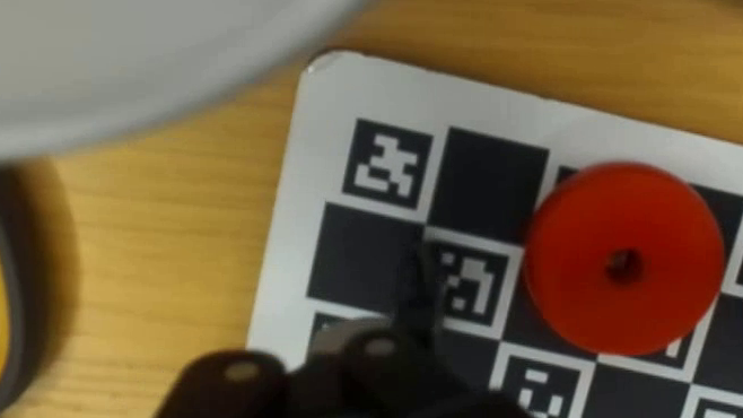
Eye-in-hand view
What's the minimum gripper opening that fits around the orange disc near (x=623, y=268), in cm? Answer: Just about 3.7 centimeters.
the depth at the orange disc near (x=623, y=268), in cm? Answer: It's about 16.1 centimeters away.
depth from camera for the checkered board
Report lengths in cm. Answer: It's roughly 16.1 centimeters from the lens.
